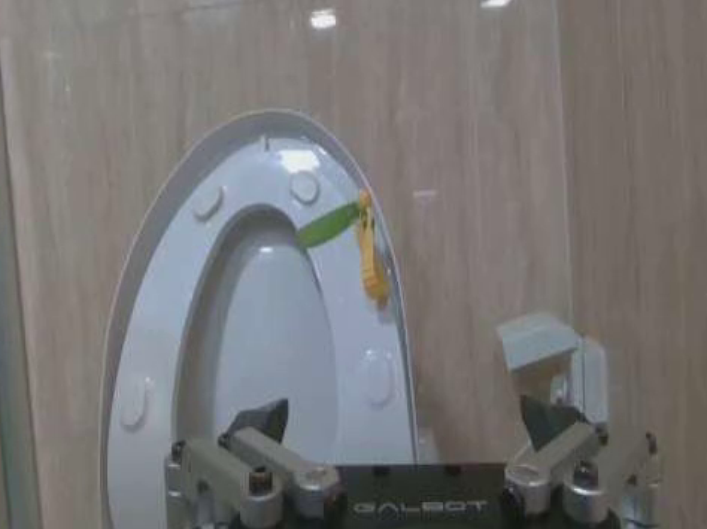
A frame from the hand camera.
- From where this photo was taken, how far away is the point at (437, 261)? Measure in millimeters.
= 896
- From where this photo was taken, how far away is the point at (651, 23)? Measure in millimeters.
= 528
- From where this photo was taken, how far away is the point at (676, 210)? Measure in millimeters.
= 493
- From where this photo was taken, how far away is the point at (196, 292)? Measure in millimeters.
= 636
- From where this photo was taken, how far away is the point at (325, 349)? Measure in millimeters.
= 630
